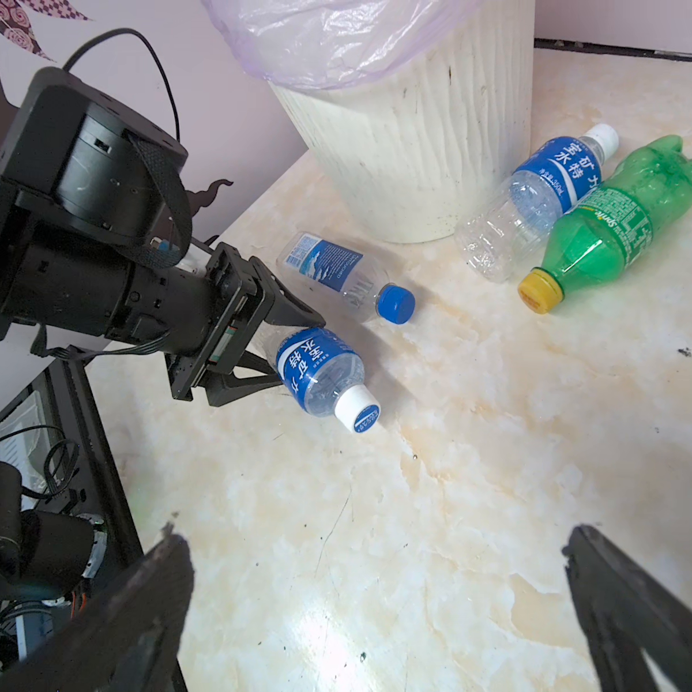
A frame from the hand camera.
### Where would the green bottle at 596,241 land, top or bottom, once the image is given a quarter-turn counterclockwise?
Options: bottom | top
top

### If a plan requires the green bottle at 596,241 to be right of the gripper in the camera view, is that requirement met?
Options: yes | no
yes

### From the viewpoint of someone looking back toward the camera, is the white-capped bottle at 557,176 on their right or left?
Options: right | left
left

